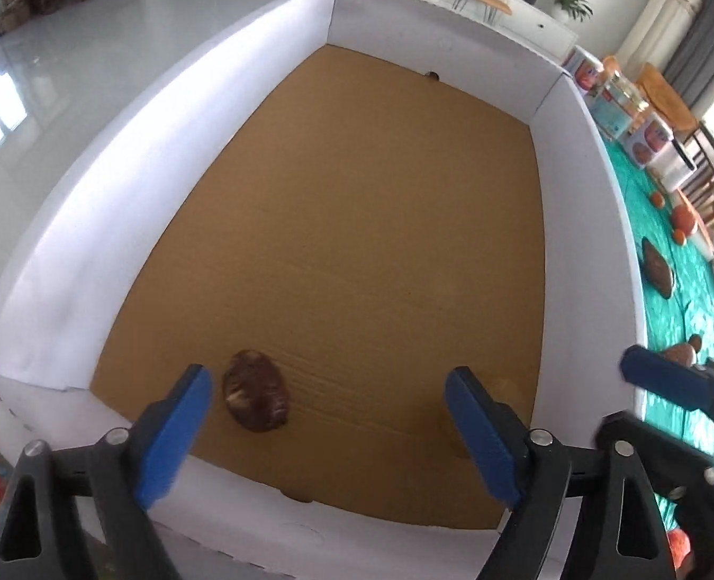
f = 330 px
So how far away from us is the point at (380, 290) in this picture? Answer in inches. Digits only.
8.5
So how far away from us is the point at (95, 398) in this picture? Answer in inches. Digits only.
5.7
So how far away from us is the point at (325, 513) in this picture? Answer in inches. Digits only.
5.8
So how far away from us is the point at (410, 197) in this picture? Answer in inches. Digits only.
9.9
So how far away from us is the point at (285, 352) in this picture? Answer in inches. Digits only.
7.4
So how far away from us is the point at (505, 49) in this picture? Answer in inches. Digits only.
10.6
